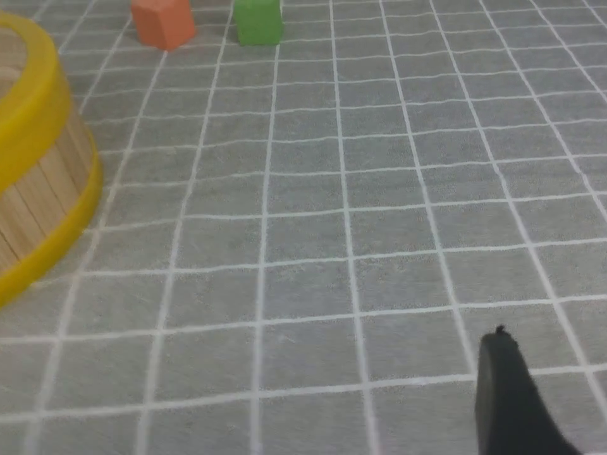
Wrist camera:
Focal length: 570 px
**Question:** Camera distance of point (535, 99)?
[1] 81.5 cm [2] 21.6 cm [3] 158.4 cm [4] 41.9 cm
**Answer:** 4

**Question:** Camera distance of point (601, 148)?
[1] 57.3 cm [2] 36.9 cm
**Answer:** 2

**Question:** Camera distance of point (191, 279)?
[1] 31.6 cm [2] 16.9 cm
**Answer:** 1

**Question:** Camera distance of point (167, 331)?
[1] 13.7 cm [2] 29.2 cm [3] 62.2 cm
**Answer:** 2

